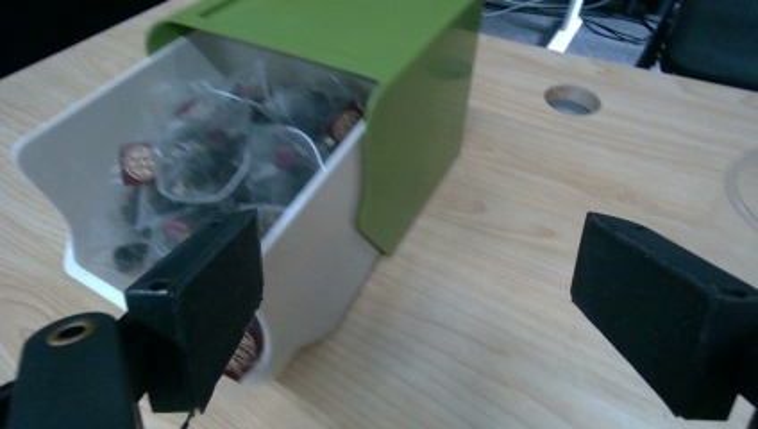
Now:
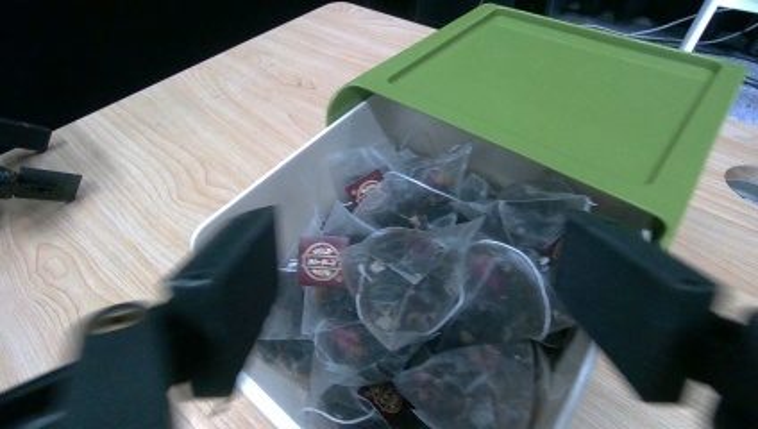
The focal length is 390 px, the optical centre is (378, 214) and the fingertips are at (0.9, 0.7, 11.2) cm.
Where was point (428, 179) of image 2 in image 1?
[233, 90]
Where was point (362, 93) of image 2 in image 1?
[180, 30]
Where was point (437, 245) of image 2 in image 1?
[228, 132]
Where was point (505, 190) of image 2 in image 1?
[294, 90]
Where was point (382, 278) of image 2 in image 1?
[181, 160]
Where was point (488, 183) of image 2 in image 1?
[283, 87]
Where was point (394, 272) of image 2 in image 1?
[190, 154]
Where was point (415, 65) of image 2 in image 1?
[229, 2]
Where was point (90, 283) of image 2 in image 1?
out of view
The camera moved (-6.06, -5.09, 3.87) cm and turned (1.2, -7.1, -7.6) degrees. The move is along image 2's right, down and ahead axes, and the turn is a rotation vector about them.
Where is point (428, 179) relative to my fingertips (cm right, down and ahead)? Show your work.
Same point in image 1: (233, 90)
Lens distortion: small
Corrected for the turn = (233, 90) rotated by (-1.2, 7.1, 7.6) degrees = (303, 89)
Disparity in x = 303 - 428 = -125 px
Pixels from centre = 303 - 378 = -75 px
Depth = (focal length × move right - pixels from centre × move ahead) / disparity = (390 × (-6.06) - (-75) × 3.87) / (-125) = (-2363.4 - (-290.25)) / (-125) = -2073.15 / (-125) = 16.6 cm
Right of the camera = (x - centre x) × depth / focal length = (428 - 378) × 16.6 / 390 = 2.1 cm
Down from the camera = (y - centre y) × depth / focal length = (179 - 214) × 16.6 / 390 = -1.5 cm
Offset = (right, down, depth) - fingertips = (2.1, -1.5, 16.6) - (0.9, 0.7, 11.2) = (1.2, -2.2, 5.4) cm
Between the fingers? no
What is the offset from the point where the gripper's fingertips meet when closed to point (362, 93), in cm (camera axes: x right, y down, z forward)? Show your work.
Same point in image 1: (180, 30)
Lens distortion: small
Corrected for the turn = (180, 30) rotated by (-1.2, 7.1, 7.6) degrees = (262, 28)
Disparity in x = 262 - 362 = -100 px
Pixels from centre = 262 - 378 = -116 px
Depth = (focal length × move right - pixels from centre × move ahead) / disparity = (390 × (-6.06) - (-116) × 3.87) / (-100) = (-2363.4 - (-448.92)) / (-100) = -1914.48 / (-100) = 19.1 cm
Right of the camera = (x - centre x) × depth / focal length = (362 - 378) × 19.1 / 390 = -0.8 cm
Down from the camera = (y - centre y) × depth / focal length = (93 - 214) × 19.1 / 390 = -5.9 cm
Offset = (right, down, depth) - fingertips = (-0.8, -5.9, 19.1) - (0.9, 0.7, 11.2) = (-1.7, -6.6, 7.9) cm
Between the fingers? no
